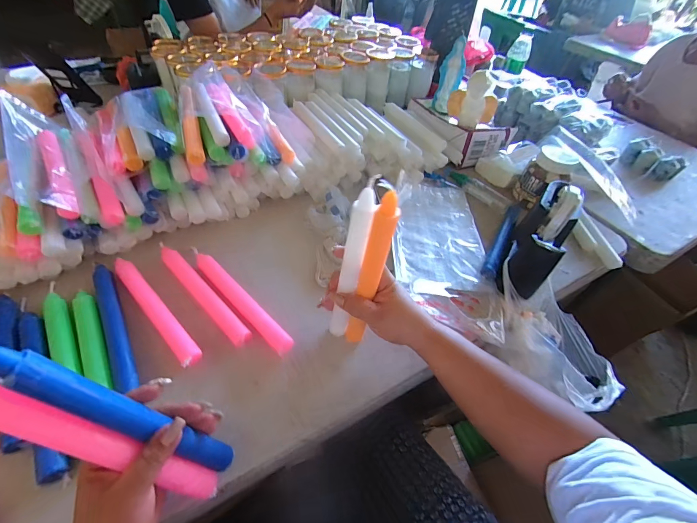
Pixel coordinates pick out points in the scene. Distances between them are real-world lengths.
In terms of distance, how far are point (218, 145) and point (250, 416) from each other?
14.53 inches

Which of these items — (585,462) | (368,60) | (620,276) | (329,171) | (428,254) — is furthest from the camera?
(620,276)

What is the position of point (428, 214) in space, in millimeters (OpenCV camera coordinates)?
(147, -87, 592)

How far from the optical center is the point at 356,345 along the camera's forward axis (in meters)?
0.405

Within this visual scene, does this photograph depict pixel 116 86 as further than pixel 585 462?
Yes

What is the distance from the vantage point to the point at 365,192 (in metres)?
0.292

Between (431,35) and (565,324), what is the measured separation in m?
0.835

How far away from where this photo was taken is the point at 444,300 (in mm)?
407

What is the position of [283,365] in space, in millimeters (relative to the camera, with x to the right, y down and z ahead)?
(-76, 123, 377)

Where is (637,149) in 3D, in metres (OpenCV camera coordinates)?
(0.717, -0.279, 0.794)

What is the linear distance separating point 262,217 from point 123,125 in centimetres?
25.7

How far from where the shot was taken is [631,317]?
3.771ft

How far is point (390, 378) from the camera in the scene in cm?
38.9

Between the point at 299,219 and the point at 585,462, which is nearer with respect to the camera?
the point at 585,462

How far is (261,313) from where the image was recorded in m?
0.410

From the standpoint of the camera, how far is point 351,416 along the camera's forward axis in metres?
0.368

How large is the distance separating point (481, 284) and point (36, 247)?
586 mm

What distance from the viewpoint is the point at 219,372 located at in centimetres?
37.0

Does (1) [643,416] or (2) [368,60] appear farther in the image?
(1) [643,416]

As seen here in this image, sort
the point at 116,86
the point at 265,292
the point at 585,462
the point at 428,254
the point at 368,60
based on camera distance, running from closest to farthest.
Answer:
1. the point at 585,462
2. the point at 265,292
3. the point at 428,254
4. the point at 368,60
5. the point at 116,86

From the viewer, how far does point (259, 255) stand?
19.28 inches

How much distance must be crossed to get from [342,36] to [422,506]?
1040 millimetres

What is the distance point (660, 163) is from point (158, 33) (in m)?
1.342
